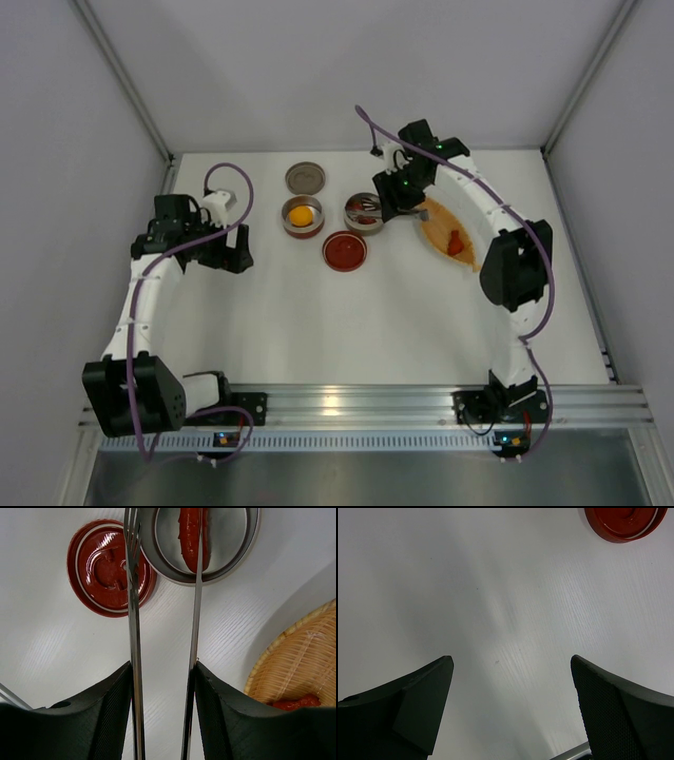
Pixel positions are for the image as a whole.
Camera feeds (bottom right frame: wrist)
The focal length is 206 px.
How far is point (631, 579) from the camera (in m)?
0.307
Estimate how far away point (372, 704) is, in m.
0.066
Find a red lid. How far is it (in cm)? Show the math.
Pixel: (624, 520)
Opposite edges: (590, 525), (657, 525)
Span in pixels = 657 − 590 = 67 px
Physical span ≈ 9.4 cm
Distance = focal length × physical span ÷ span in pixels = 206 × 9.4 ÷ 67 = 28.9 cm
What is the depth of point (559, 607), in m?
0.299
